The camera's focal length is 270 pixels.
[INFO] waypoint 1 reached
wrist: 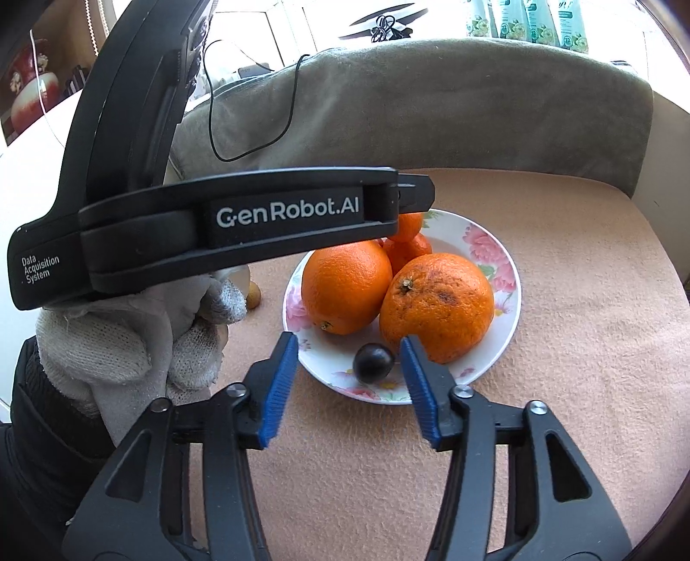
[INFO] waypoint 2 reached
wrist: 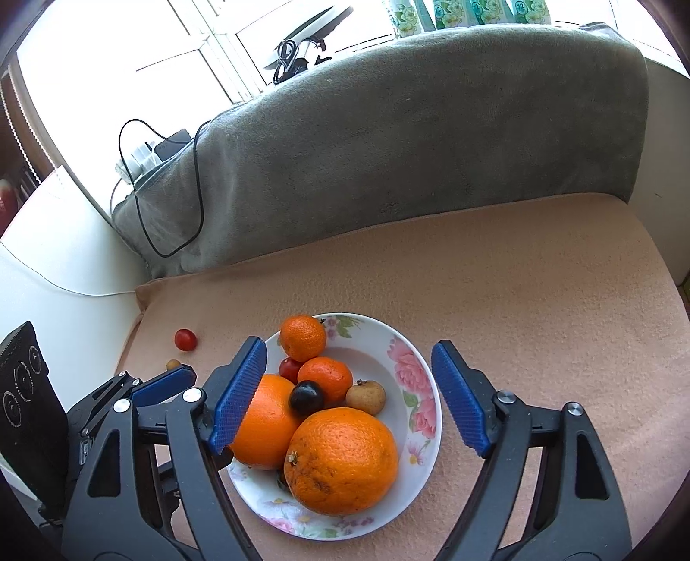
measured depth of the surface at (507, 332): 17.3 cm
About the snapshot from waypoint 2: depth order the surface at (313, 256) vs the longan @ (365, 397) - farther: the surface at (313, 256)
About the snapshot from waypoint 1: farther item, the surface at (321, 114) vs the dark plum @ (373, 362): the surface at (321, 114)
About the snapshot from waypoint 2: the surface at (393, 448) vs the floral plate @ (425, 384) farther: the floral plate @ (425, 384)
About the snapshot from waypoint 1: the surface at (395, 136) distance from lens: 29.4 cm
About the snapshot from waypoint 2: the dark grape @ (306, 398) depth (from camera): 15.5 cm
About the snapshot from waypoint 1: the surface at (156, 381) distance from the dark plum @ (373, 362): 10.9 cm
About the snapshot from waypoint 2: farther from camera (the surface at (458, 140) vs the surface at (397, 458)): the surface at (458, 140)
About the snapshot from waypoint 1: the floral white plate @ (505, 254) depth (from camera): 17.9 cm
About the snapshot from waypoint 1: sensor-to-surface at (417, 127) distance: 28.0 cm
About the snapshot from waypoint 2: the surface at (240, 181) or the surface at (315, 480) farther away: the surface at (240, 181)
